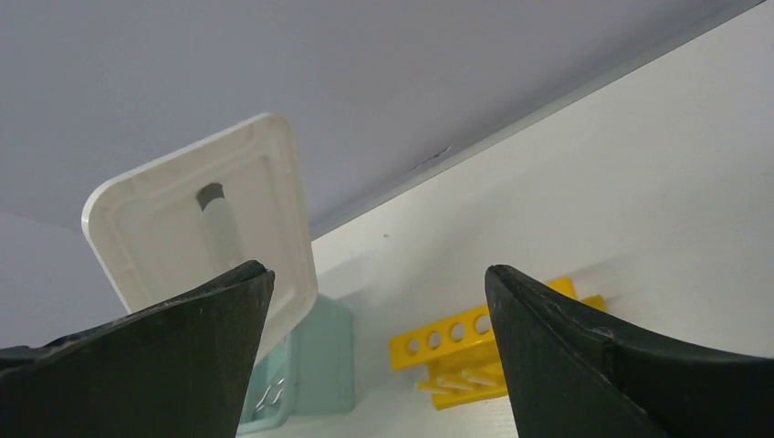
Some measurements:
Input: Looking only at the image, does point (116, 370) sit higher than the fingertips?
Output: no
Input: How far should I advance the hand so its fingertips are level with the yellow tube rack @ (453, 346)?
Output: 84 mm
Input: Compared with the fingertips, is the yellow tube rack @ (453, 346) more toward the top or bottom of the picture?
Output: bottom
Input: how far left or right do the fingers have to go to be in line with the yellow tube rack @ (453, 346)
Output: right by 77 mm
